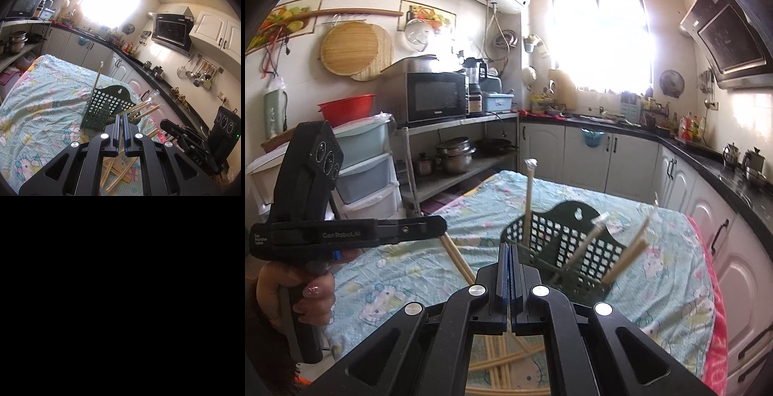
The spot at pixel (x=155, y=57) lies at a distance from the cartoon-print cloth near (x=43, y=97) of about 1675 millimeters.
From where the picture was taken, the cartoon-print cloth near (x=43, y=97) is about 258 millimeters away.
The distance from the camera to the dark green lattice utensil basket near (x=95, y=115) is 262 millimeters.
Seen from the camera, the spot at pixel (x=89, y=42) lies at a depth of 1315 millimeters.
